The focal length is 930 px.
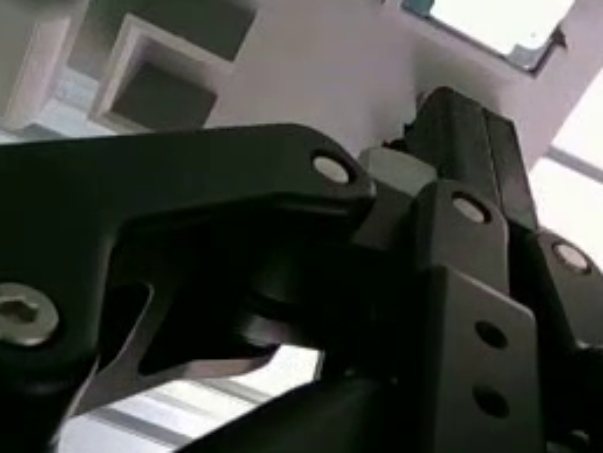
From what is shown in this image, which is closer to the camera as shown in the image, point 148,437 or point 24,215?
point 24,215

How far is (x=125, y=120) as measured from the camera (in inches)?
11.26

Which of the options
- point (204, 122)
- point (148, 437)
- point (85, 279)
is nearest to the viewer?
point (85, 279)

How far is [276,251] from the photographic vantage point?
0.113 metres

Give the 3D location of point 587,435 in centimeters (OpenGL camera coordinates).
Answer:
(3.1, -2.3, -9.9)

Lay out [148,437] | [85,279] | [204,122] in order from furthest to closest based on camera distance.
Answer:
[148,437], [204,122], [85,279]

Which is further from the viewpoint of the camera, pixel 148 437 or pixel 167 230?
pixel 148 437

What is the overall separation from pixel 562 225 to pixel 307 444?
0.900ft

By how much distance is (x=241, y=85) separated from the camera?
314 millimetres

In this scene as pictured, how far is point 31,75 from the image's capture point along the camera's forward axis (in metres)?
0.166

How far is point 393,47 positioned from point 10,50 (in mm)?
162

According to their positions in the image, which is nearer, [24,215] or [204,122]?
[24,215]

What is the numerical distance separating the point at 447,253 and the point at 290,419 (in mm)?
35

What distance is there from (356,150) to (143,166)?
8.79 inches

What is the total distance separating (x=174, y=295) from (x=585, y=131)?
0.781 ft

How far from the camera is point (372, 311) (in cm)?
11.4

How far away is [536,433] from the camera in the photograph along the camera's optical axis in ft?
0.274

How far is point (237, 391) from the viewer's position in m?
0.403

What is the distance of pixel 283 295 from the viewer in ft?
0.377

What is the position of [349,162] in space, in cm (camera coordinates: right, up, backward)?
(0.7, 0.8, -12.2)

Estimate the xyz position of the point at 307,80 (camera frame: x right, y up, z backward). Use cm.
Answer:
(0.2, 4.9, -31.1)

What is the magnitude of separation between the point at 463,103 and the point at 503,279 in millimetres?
60

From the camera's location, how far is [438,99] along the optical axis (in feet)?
0.543
